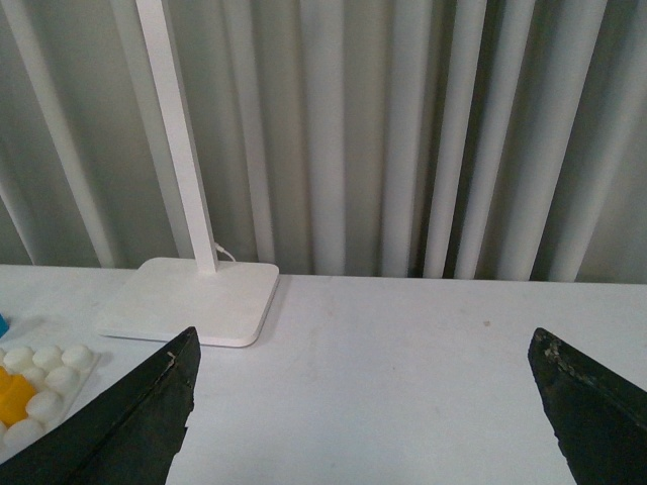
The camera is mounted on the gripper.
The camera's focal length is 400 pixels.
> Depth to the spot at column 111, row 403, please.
7.2cm
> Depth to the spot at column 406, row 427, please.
37.0cm
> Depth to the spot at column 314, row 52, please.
47.6cm
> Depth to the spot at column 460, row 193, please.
55.4cm
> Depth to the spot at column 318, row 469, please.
33.8cm
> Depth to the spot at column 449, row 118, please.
48.8cm
